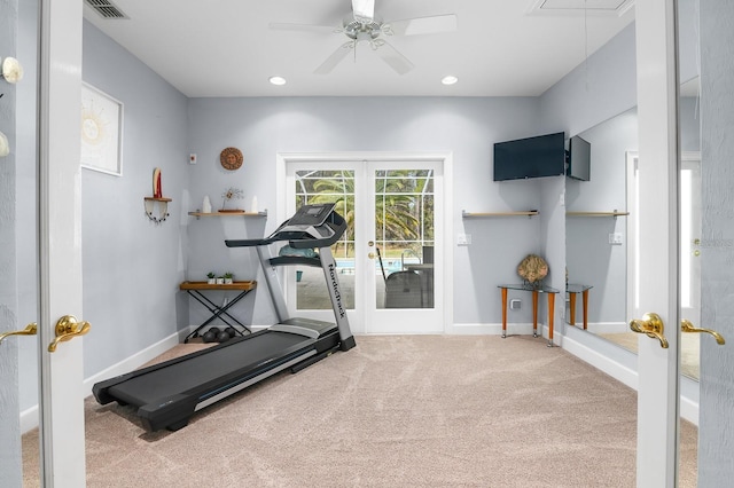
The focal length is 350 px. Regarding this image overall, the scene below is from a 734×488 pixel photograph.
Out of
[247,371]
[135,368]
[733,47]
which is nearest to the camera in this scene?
[733,47]

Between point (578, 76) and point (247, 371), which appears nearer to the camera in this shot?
point (247, 371)

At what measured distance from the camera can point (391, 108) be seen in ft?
13.2

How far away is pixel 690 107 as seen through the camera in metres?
0.90

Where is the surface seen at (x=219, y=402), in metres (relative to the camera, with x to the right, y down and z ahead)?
(-1.05, 1.13, 2.46)

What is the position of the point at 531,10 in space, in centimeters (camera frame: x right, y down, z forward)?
(118, -168, 250)

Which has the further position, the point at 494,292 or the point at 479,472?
the point at 494,292

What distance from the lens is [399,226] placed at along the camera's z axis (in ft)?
13.6

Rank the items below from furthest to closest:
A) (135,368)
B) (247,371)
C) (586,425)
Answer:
(135,368) > (247,371) > (586,425)

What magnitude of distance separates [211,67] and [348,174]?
5.72 ft

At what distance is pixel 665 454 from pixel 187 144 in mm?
4554

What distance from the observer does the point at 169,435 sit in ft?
6.75

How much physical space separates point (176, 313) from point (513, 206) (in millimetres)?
3983

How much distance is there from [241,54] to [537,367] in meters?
3.83

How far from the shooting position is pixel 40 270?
2.91 feet

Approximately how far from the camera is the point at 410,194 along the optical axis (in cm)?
418

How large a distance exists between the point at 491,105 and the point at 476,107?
18 cm

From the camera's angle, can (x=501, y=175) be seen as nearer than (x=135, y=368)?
No

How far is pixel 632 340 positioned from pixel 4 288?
3.53 m

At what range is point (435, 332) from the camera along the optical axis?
416 centimetres

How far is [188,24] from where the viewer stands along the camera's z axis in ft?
8.73

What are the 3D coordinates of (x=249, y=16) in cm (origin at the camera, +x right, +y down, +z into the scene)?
(-87, -168, 257)

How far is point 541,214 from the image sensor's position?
13.2ft
